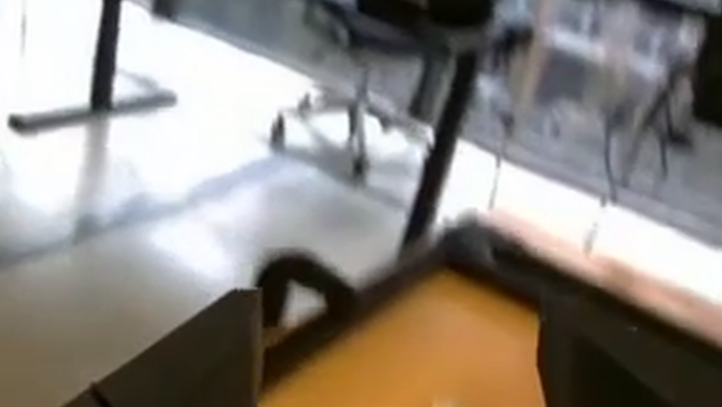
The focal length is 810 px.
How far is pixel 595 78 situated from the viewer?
134.93 inches

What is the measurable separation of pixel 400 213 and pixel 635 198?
1.10 meters

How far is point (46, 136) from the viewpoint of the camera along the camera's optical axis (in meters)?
2.73

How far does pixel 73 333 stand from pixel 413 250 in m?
1.37

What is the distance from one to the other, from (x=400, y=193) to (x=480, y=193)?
33.2 centimetres

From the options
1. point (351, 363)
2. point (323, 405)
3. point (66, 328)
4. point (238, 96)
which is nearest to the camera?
point (323, 405)

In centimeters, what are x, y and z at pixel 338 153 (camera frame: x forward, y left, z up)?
(329.6, 9.5, 20.5)

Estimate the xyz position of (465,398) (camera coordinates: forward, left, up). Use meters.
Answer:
(0.539, -0.068, -0.128)

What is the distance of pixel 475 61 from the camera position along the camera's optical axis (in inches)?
86.32

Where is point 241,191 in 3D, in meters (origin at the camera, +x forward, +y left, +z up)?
(2.767, 0.414, 0.044)

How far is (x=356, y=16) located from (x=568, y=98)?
166.2cm

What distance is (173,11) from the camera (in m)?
4.05

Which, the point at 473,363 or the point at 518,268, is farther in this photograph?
the point at 518,268

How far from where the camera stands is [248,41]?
12.695ft

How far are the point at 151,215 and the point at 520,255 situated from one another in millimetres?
1884

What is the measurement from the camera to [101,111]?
305.8 cm

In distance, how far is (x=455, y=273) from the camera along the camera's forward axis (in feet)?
2.28

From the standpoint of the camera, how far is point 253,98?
362.2 cm

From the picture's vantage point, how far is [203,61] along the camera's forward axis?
3914 millimetres

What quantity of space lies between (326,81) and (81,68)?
1096mm

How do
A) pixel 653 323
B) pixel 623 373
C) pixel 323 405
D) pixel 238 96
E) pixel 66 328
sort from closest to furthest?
pixel 623 373
pixel 323 405
pixel 653 323
pixel 66 328
pixel 238 96

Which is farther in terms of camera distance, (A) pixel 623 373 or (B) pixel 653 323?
(B) pixel 653 323

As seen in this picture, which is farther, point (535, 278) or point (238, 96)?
point (238, 96)
